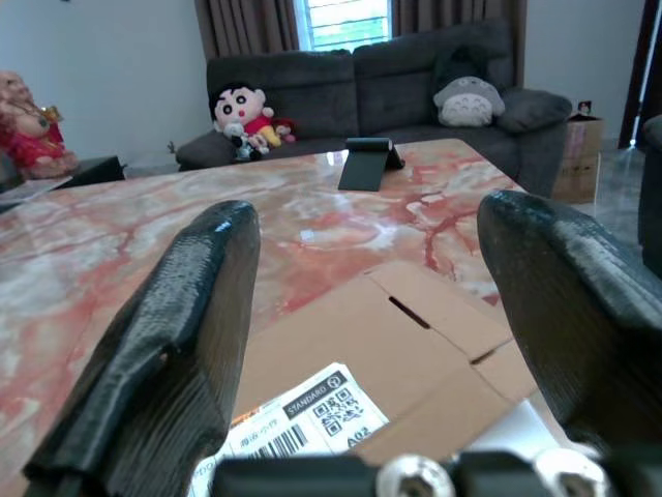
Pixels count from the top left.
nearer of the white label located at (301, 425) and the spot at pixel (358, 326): The white label located at (301, 425).
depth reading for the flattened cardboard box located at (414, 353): 24 centimetres.
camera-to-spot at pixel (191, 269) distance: 6 centimetres.
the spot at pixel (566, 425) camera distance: 7 centimetres.
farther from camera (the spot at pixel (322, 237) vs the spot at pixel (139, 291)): The spot at pixel (322, 237).
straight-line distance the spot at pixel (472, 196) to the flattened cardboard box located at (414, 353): 36 centimetres.
